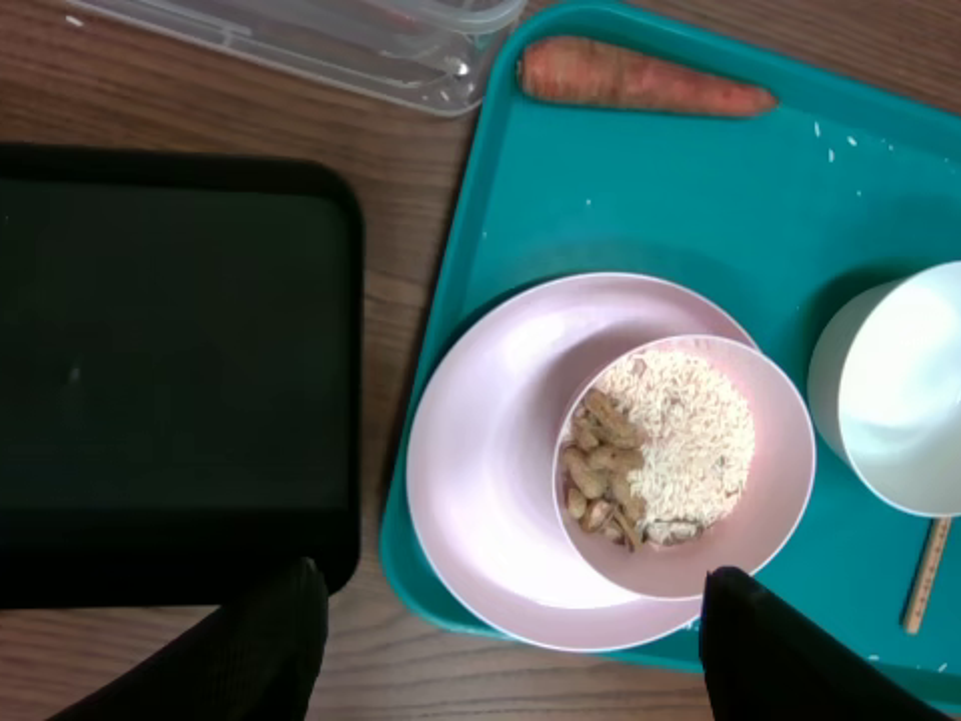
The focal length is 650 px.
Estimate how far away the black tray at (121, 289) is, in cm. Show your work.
True size ~ 19.9 cm
Edges: (118, 153), (118, 603)
Size in the image = 603 - 153 = 450 px
Distance from the camera = focal length * true size / size in the image = 650 * 19.9 / 450 = 28.7 cm
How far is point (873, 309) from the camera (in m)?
0.29
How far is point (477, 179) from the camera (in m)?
0.29
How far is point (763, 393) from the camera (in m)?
0.30
